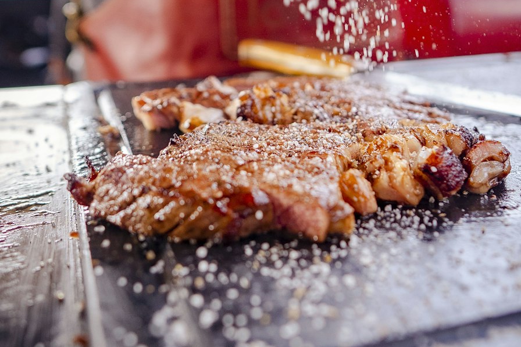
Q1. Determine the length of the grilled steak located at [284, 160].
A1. 22.4 centimetres

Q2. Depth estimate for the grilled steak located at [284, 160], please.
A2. 35.5 centimetres

